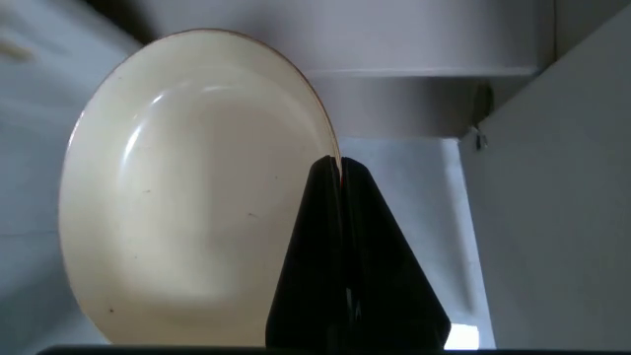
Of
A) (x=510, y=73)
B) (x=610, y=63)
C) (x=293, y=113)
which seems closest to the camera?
(x=293, y=113)

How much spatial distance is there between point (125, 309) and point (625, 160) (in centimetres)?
30.5

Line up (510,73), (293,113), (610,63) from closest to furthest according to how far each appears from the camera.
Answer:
(293,113), (610,63), (510,73)

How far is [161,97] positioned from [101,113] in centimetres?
3.1

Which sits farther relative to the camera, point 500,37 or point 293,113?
point 500,37

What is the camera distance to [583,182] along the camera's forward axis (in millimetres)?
245

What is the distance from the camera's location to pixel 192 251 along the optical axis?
17.2 centimetres

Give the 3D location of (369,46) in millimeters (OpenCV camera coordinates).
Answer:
(56, -132, 324)

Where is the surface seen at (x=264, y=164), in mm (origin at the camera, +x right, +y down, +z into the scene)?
(-25, -7, 165)

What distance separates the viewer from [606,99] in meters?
0.219

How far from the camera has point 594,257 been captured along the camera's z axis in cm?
24.0

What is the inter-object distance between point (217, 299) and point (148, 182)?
0.073 m

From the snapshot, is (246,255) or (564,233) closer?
(246,255)

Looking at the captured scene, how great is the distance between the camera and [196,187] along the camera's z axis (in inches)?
6.78

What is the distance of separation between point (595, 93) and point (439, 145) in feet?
1.510

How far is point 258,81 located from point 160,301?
124mm

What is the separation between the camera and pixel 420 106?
558 mm

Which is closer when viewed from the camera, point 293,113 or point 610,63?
point 293,113

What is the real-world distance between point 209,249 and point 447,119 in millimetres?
489

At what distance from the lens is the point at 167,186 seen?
0.175 meters

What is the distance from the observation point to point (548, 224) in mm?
302

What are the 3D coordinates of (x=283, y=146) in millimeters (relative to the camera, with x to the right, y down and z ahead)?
(-15, -16, 161)

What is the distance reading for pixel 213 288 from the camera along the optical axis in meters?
0.169
